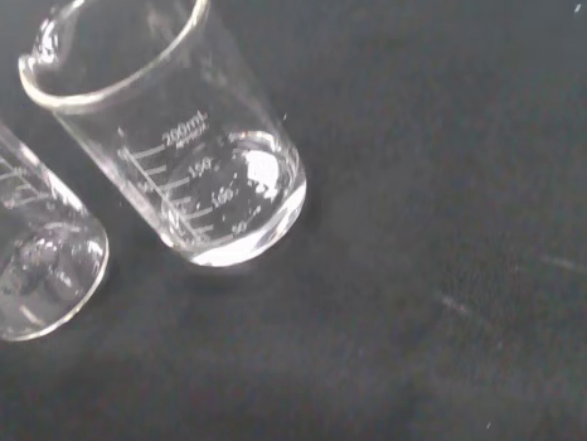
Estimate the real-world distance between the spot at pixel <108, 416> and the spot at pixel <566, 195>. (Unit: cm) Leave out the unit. 17.5
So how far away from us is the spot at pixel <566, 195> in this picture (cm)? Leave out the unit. 25.9
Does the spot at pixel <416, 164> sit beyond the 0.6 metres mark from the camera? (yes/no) no
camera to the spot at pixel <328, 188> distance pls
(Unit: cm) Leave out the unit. 30.0
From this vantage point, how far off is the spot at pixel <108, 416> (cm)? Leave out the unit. 27.4
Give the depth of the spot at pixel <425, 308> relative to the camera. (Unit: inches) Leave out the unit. 10.0
